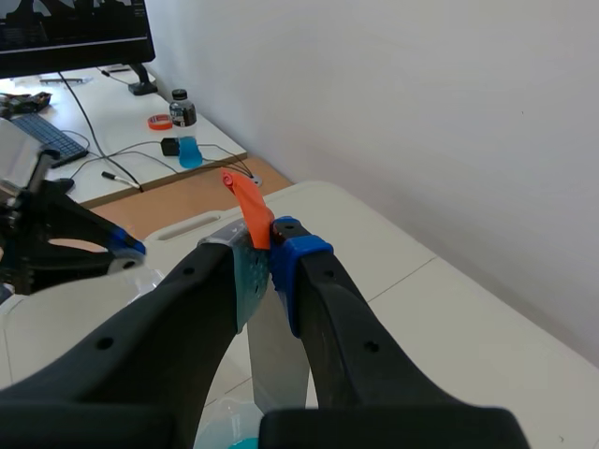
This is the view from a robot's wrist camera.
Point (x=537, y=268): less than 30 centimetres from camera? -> No.
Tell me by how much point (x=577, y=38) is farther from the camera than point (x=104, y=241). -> Approximately 14.2 centimetres.
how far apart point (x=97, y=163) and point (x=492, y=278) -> Approximately 109.4 centimetres.
